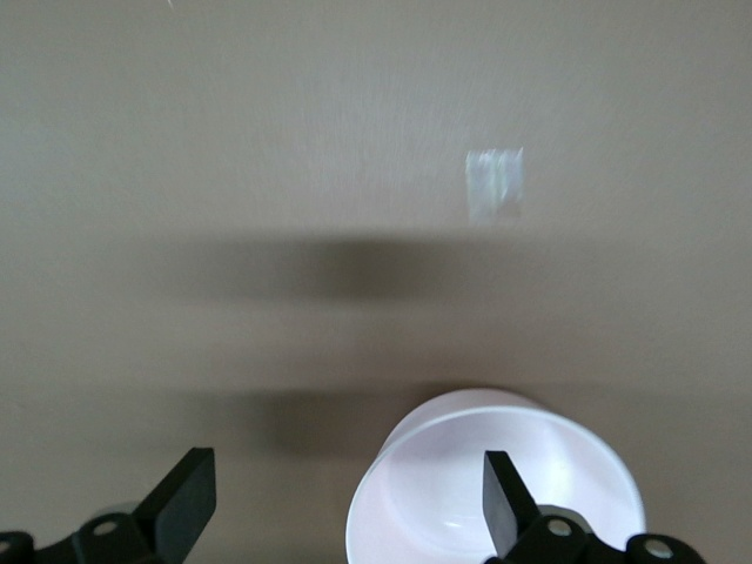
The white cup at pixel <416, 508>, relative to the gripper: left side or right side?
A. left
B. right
B
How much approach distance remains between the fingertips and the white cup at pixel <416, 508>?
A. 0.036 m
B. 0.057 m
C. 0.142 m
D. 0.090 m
B
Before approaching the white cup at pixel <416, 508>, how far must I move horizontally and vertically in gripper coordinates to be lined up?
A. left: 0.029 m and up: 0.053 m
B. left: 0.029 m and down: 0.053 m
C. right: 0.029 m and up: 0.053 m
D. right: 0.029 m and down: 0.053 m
D
